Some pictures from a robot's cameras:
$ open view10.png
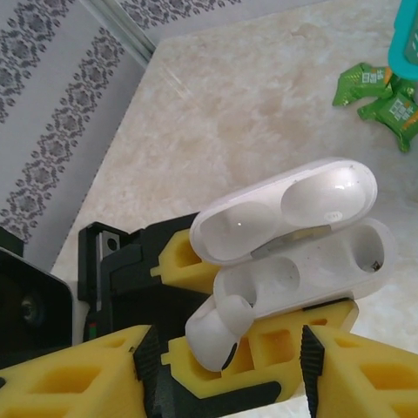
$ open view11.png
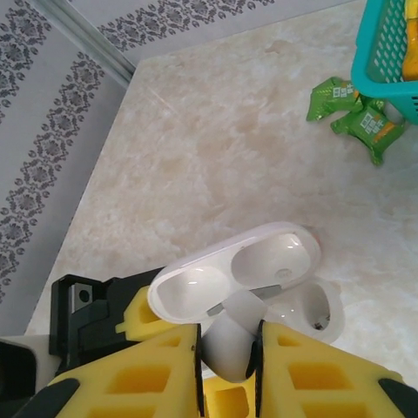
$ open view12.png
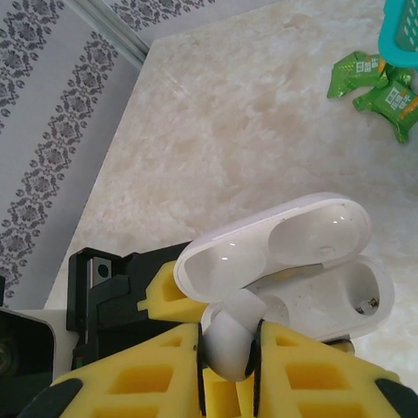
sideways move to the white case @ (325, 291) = Right 1.1 inches
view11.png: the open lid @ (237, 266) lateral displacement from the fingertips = Right 0.1 inches
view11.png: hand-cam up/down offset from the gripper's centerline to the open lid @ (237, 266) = Up 0.3 inches
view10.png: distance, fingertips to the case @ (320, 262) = 1.5 inches
